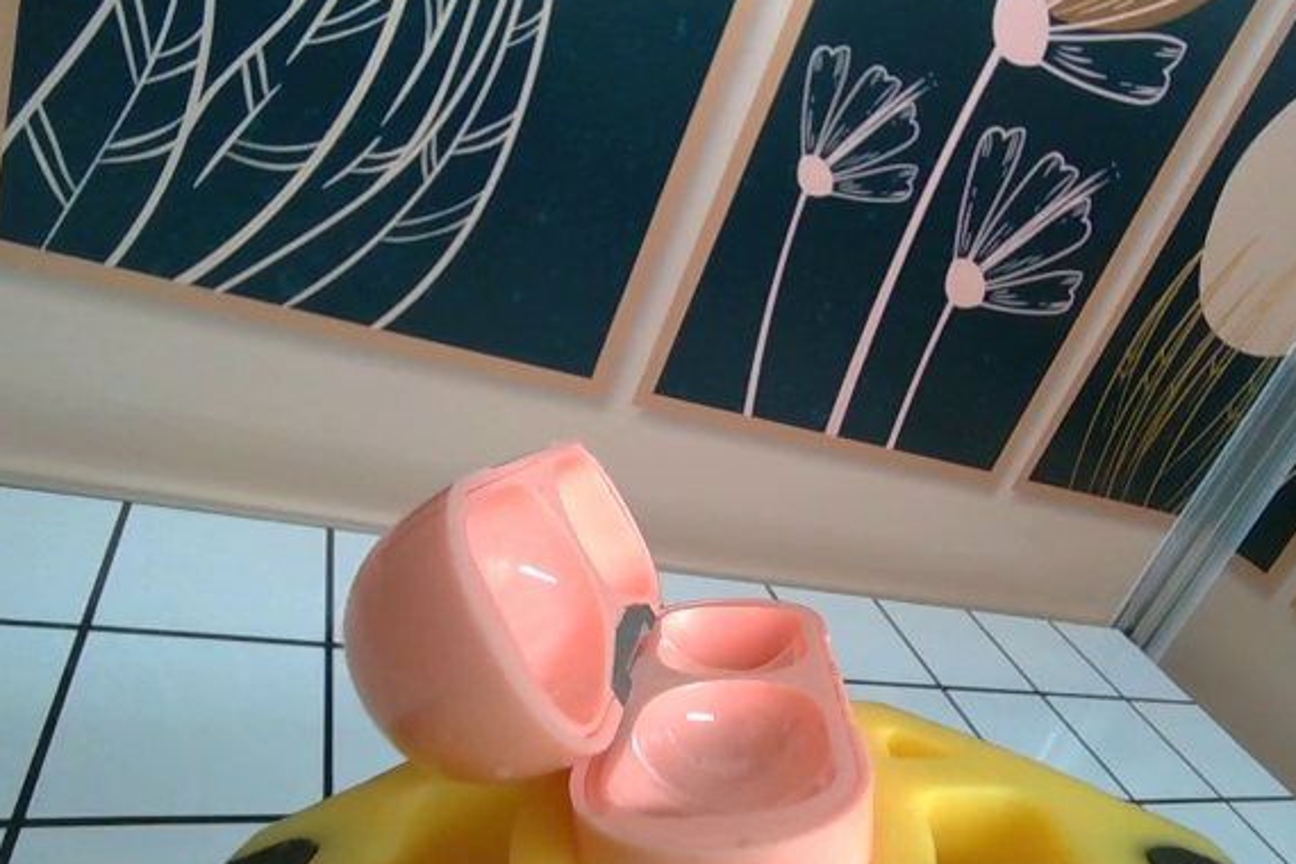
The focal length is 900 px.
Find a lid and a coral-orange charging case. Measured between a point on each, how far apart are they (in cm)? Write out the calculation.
Lid: at (437, 644), depth ≈ 5.8 cm
Coral-orange charging case: at (512, 649), depth ≈ 5.8 cm
Offset in the image plane ≈ 0.5 cm
Depth offset = 5.8 − 5.8 = 0.0 cm
Straight-line distance = √(offset in the image plane² + depth offset²) = √(0.5² + 0.0²) = 0.5 cm
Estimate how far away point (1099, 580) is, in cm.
85.3
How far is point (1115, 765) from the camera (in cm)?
62.0
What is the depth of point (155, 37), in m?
0.41
